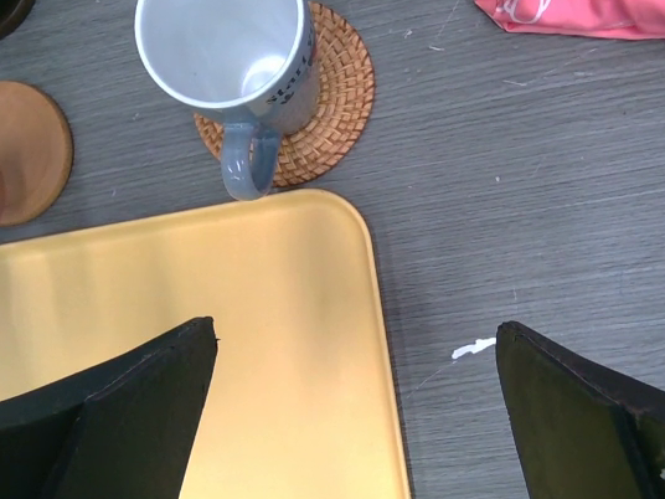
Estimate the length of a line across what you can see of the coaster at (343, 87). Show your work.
True span ≈ 8.8 cm
Edges: (316, 177), (348, 22)
Span in the image = √((348 − 316)² + (177 − 22)²) = 158 px
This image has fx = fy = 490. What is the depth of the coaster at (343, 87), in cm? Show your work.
Depth = focal length × true span ÷ span in the image = 490 × 8.8 ÷ 158 = 27.3 cm
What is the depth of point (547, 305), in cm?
26.2
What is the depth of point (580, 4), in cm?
23.6
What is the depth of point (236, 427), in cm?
28.4
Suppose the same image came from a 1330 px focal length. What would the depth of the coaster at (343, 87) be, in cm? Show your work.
Depth = focal length × true span ÷ span in the image = 1330 × 8.8 ÷ 158 = 74.1 cm
